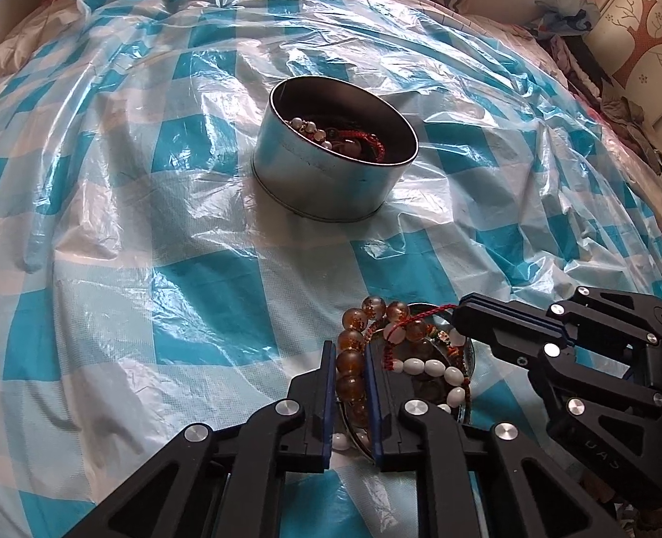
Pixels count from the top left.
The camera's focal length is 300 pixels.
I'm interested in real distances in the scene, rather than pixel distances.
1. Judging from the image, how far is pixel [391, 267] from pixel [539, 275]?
Roughly 13.3 cm.
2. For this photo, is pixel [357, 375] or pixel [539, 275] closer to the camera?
Pixel [357, 375].
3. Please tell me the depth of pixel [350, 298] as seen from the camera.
Roughly 15.2 cm.
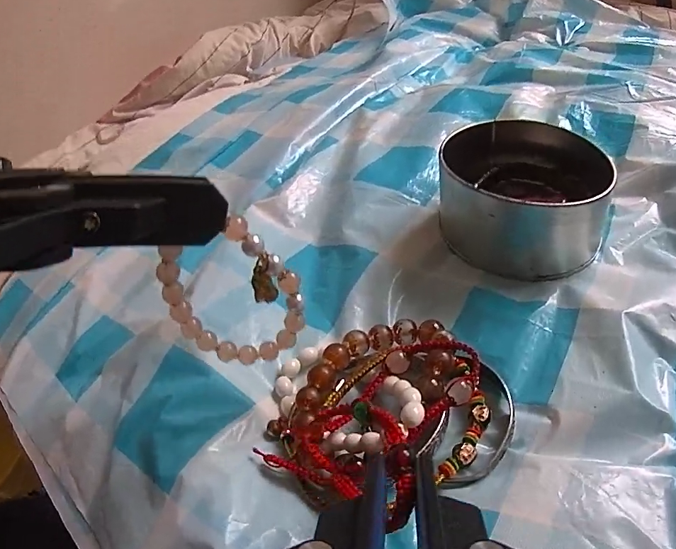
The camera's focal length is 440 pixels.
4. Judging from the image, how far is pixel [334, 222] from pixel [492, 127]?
Roughly 11.5 cm.
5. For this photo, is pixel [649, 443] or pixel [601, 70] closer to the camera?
Pixel [649, 443].
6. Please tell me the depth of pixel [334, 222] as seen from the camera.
Roughly 27.4 cm.
